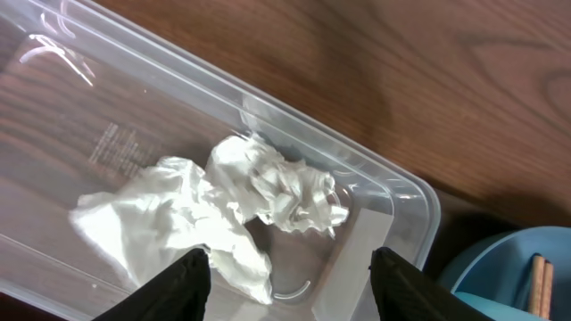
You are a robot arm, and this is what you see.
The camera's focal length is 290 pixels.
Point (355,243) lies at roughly 23 cm from the camera.
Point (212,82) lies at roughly 24 cm from the camera.
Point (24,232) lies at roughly 21 cm from the camera.
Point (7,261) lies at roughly 21 cm from the camera.
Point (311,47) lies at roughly 25 cm from the camera.
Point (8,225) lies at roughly 21 cm from the camera.
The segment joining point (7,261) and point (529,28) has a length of 50 cm.
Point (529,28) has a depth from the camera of 29 cm.
